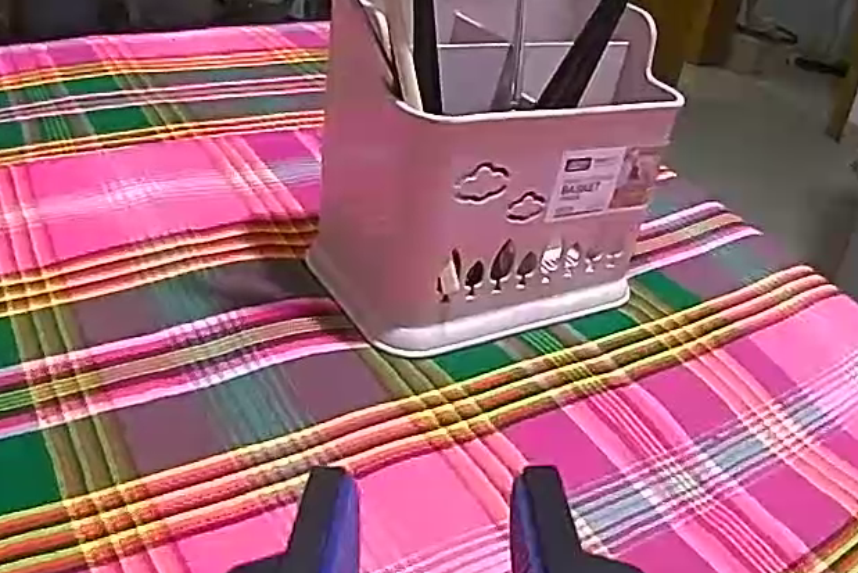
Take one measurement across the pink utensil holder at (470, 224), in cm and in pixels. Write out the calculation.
Real size ≈ 15.5 cm
Opposite edges: (322, 155), (654, 184)
Apparent size = √((654 − 322)² + (184 − 155)²) = 333 px
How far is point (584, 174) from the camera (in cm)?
36.7
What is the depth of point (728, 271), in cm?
47.2
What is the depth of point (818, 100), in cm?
338.3
